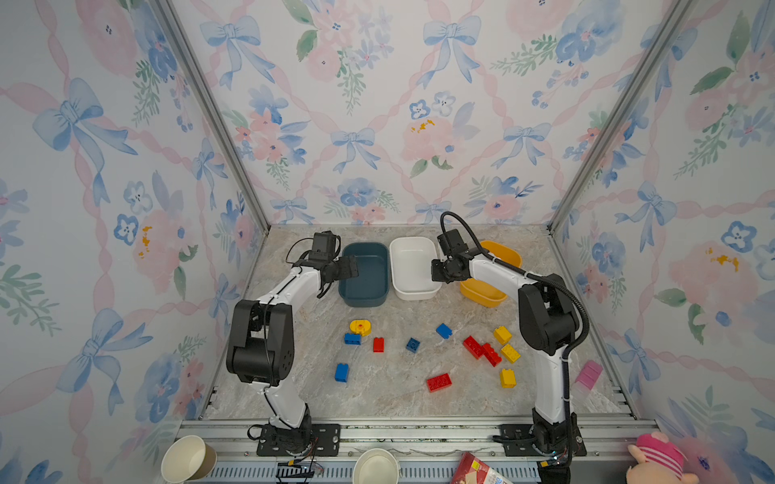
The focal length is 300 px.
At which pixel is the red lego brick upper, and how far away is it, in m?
(469, 343), 0.902 m
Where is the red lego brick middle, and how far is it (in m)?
(489, 353), 0.870 m
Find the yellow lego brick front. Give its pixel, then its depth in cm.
(508, 376), 83.4 cm
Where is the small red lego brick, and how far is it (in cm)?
(378, 345), 91.2 cm
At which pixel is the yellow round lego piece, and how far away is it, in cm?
(363, 327), 92.1 cm
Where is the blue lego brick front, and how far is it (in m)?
(341, 374), 0.844 m
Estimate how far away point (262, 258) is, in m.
1.132
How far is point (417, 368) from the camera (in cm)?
87.3
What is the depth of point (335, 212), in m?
1.220
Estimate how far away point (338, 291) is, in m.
0.961
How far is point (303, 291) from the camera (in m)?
0.603
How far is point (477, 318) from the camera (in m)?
0.975
